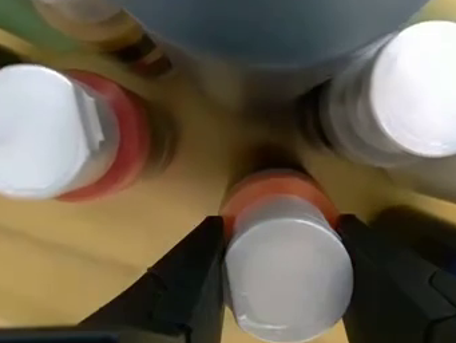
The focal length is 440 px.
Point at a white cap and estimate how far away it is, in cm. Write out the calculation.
Position in the image: (39, 125)
Edge pixels: (7, 195), (67, 77)
Size in pixels = sqrt((67 - 7)^2 + (195 - 77)^2) = 132 px
Real size ≈ 2.6 cm
Depth = focal length * real size / size in pixels = 440 * 2.6 / 132 = 8.7 cm
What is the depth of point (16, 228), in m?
0.187
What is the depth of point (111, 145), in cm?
10.0
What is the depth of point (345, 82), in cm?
10.0
